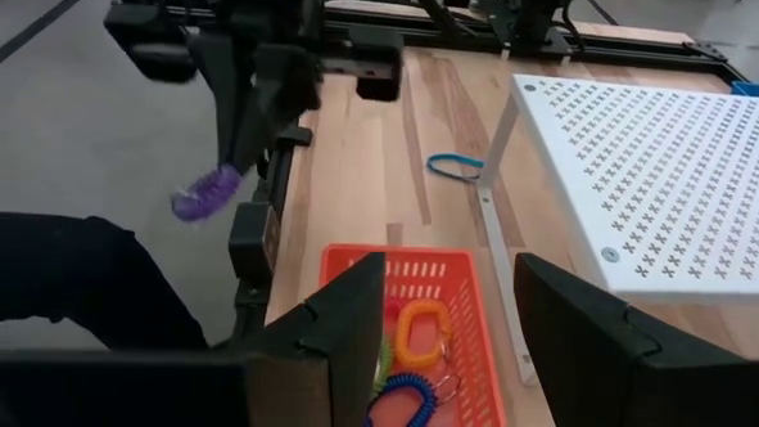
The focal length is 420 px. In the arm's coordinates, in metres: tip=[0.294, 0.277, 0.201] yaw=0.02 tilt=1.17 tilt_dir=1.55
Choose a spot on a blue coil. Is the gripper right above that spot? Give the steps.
Blue coil: at (406, 380)
Going straight down, the gripper lands at: (415, 390)
Offset right in the picture ≈ 0.008 m, after correcting for the viewing angle (in raw pixels, the point is left of the landing spot)
Offset up in the picture ≈ 0.056 m
Picture right, in the arm's axes = (cos(yaw), sin(yaw)) = (cos(0.02), sin(0.02)) = (1.000, 0.020)
Picture up, in the arm's axes = (-sin(yaw), cos(yaw)) = (-0.020, 1.000)
Move = offset right × picture right + offset up × picture up = 0.008 × (1.000, 0.020) + 0.056 × (-0.020, 1.000) = (0.007, 0.056) m
Goal = tip + move = (0.294, 0.277) + (0.007, 0.056) = (0.301, 0.333) m
Length of the move = √(0.007² + 0.056²) = 0.056 m
Lined up (within 0.02 m)? 0.056 ≥ 0.02, so no
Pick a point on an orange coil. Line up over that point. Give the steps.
Orange coil: at (420, 306)
Going straight down, the gripper lands at: (415, 390)
Offset right in the picture ≈ 0.018 m
Offset up in the picture ≈ 0.111 m
Picture right, in the arm's axes = (cos(yaw), sin(yaw)) = (cos(0.02), sin(0.02)) = (1.000, 0.020)
Picture up, in the arm's axes = (-sin(yaw), cos(yaw)) = (-0.020, 1.000)
Move = offset right × picture right + offset up × picture up = 0.018 × (1.000, 0.020) + 0.111 × (-0.020, 1.000) = (0.016, 0.111) m
Goal = tip + move = (0.294, 0.277) + (0.016, 0.111) = (0.310, 0.388) m
Length of the move = √(0.016² + 0.111²) = 0.112 m
Lined up before moving (within 0.02 m)? 0.112 ≥ 0.02, so no
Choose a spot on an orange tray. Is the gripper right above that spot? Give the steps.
Orange tray: at (429, 273)
Going straight down, the gripper lands at: (415, 390)
Offset right in the picture ≈ 0.023 m
Offset up in the picture ≈ 0.128 m
Picture right, in the arm's axes = (cos(yaw), sin(yaw)) = (cos(0.02), sin(0.02)) = (1.000, 0.020)
Picture up, in the arm's axes = (-sin(yaw), cos(yaw)) = (-0.020, 1.000)
Move = offset right × picture right + offset up × picture up = 0.023 × (1.000, 0.020) + 0.128 × (-0.020, 1.000) = (0.020, 0.128) m
Goal = tip + move = (0.294, 0.277) + (0.020, 0.128) = (0.314, 0.405) m
Length of the move = √(0.020² + 0.128²) = 0.130 m
Lined up (within 0.02 m)? 0.130 ≥ 0.02, so no
